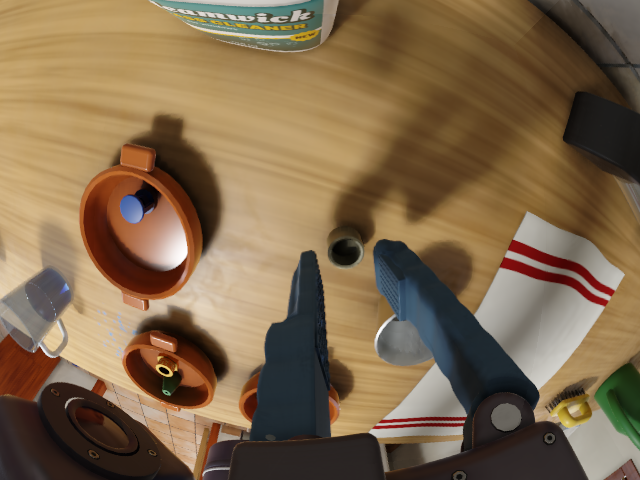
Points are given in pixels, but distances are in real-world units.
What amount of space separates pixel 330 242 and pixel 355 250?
0.096 feet

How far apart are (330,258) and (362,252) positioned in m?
0.025

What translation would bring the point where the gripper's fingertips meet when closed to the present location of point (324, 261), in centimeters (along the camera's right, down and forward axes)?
(0.4, -0.3, 4.4)

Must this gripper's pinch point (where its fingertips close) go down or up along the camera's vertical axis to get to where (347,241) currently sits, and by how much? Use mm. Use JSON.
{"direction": "up", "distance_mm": 21}

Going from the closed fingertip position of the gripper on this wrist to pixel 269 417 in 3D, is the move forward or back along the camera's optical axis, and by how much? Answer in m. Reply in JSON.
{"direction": "back", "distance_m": 0.120}

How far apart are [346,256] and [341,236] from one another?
0.030 metres

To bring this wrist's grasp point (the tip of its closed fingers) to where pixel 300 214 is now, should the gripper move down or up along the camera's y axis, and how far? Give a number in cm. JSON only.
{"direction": "up", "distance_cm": 4.2}

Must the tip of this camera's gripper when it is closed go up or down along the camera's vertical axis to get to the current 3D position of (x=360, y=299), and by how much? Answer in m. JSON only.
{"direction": "down", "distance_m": 0.034}

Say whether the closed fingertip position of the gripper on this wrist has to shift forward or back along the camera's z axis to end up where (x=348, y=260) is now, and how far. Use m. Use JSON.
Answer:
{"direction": "forward", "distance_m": 0.030}

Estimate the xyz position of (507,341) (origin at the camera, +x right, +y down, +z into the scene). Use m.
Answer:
(0.244, 0.132, 0.303)

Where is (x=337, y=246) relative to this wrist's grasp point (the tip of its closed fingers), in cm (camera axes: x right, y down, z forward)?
(1.4, -1.7, 3.4)

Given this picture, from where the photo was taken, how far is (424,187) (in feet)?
0.722

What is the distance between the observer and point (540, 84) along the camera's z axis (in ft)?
0.582

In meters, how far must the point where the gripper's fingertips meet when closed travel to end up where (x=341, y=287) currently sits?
0.063

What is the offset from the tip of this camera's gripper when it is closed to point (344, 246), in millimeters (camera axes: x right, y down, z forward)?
(20, -17, 34)

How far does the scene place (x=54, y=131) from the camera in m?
0.183

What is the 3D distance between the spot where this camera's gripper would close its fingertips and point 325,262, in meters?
0.045

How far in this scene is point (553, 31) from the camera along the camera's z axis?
0.501ft

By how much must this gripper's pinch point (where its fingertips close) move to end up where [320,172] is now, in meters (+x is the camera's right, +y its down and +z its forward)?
(0.000, -0.073, 0.012)

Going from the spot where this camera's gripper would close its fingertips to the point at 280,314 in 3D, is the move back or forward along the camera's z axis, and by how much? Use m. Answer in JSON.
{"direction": "forward", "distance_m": 0.068}
